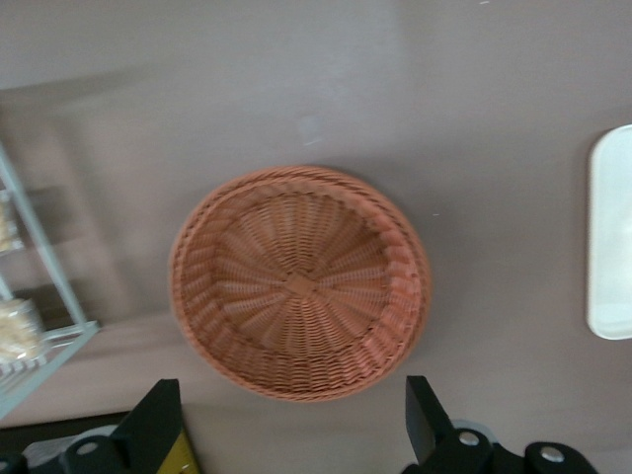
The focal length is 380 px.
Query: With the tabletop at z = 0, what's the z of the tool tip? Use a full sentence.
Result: The tool tip's height over the tabletop is 30.9 centimeters.
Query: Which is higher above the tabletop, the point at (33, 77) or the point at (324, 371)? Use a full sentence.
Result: The one that's higher is the point at (324, 371).
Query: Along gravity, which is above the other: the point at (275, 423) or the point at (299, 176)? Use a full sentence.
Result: The one that's higher is the point at (299, 176).
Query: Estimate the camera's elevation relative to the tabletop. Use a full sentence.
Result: The camera is 44.8 centimeters above the tabletop.
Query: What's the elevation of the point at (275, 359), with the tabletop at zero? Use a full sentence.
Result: The point at (275, 359) is 2.1 centimeters above the tabletop.
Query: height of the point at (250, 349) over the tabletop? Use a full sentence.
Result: Measured up from the tabletop, the point at (250, 349) is at 2.0 centimeters.
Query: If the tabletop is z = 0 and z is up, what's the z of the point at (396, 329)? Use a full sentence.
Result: The point at (396, 329) is 3.9 centimeters above the tabletop.
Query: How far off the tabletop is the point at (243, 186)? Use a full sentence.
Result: The point at (243, 186) is 5.7 centimeters above the tabletop.
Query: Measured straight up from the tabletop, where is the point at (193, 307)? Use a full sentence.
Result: Relative to the tabletop, the height of the point at (193, 307) is 4.2 centimeters.
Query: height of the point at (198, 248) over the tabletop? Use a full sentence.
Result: Relative to the tabletop, the height of the point at (198, 248) is 3.8 centimeters.
